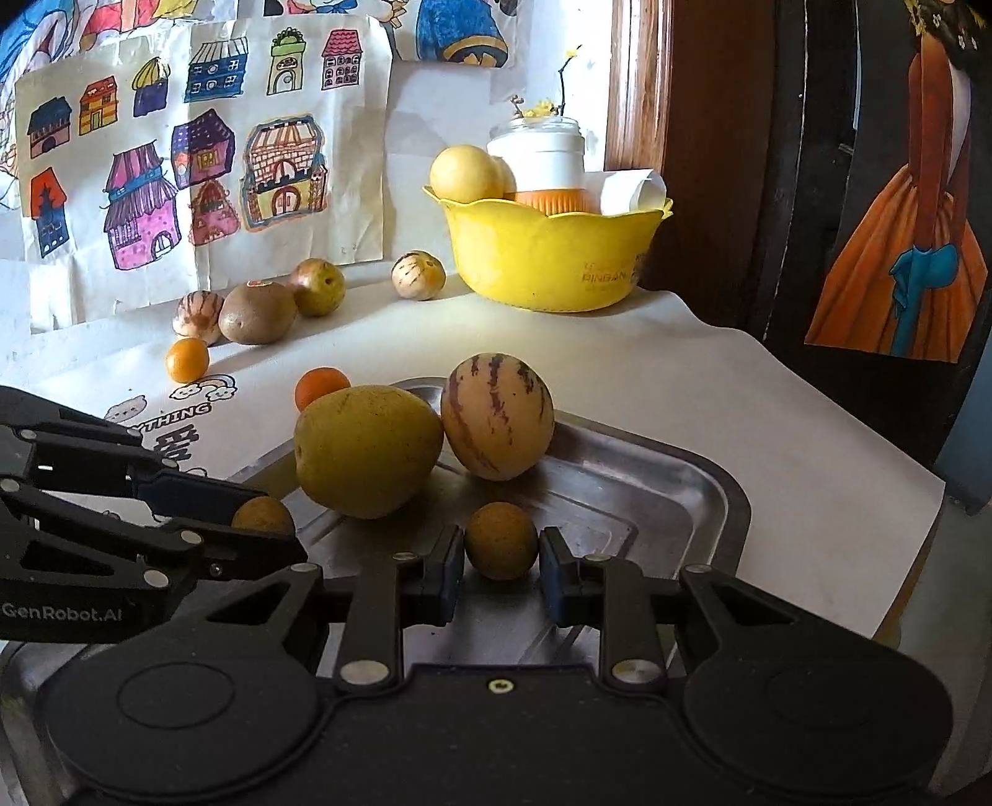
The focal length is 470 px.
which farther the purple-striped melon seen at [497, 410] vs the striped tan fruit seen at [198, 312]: the striped tan fruit
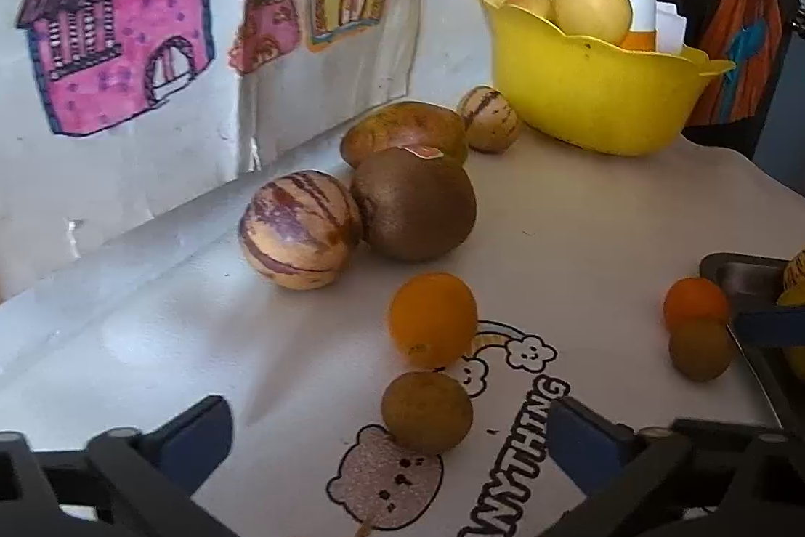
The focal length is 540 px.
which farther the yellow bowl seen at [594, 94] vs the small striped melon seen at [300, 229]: the yellow bowl
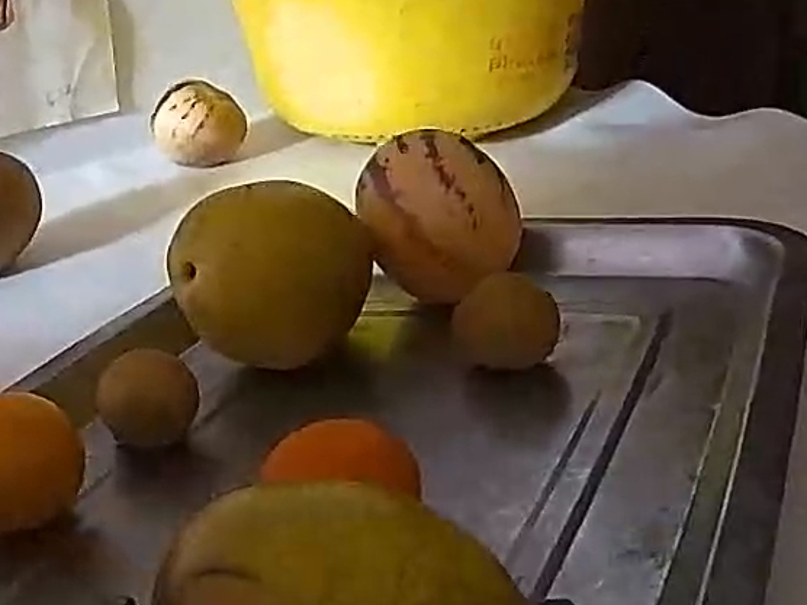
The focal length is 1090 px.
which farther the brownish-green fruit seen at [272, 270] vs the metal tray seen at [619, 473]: the brownish-green fruit
